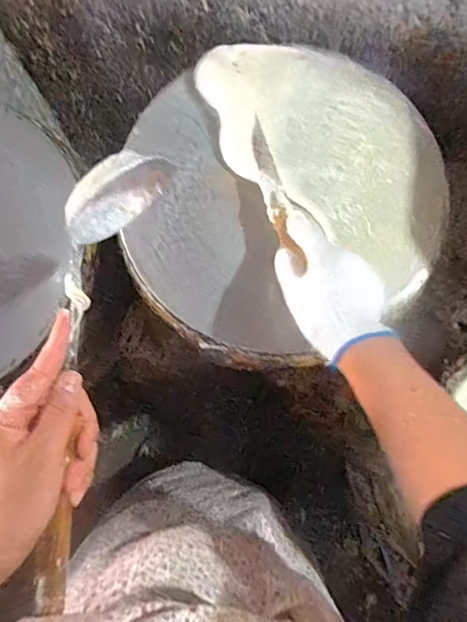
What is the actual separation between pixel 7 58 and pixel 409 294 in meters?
0.746

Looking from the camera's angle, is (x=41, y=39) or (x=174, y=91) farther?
(x=41, y=39)

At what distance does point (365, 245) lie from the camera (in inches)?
20.89

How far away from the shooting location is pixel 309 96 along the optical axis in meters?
0.567

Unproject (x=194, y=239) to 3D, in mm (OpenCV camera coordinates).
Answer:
(-47, -85, 542)

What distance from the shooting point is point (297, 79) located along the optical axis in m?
0.574

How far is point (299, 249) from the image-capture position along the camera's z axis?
45.4cm

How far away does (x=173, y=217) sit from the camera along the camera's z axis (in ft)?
1.792

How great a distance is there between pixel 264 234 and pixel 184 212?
0.330 feet

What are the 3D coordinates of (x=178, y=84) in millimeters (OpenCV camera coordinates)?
(-69, -287, 577)

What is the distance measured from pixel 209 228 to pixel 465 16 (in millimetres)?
449

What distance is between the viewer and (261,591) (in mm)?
421

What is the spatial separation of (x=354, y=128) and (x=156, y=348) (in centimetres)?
54.1

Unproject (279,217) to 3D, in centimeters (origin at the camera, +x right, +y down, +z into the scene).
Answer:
(4.9, -10.2, 49.5)

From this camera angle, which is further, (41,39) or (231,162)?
(41,39)

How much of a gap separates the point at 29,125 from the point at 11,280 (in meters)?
0.210

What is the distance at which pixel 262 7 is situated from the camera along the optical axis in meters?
0.625

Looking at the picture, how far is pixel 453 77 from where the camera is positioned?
71.0 cm

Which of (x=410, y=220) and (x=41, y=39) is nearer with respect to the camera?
(x=410, y=220)

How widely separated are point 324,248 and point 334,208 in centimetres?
11.1

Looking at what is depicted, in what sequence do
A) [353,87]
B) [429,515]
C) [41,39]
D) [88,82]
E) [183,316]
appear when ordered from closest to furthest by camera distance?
[429,515]
[183,316]
[353,87]
[41,39]
[88,82]

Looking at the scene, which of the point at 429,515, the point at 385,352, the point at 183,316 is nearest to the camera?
the point at 429,515

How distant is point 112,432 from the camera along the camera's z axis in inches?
52.67
